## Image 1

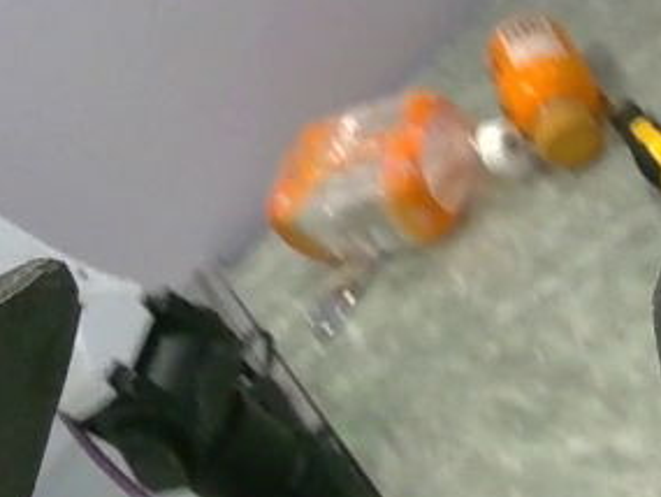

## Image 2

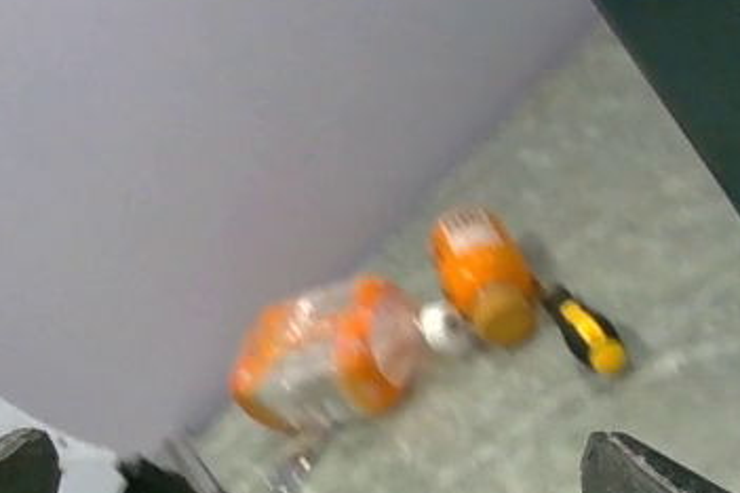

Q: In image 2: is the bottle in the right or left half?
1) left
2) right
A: 2)
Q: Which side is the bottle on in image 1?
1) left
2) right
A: 2)
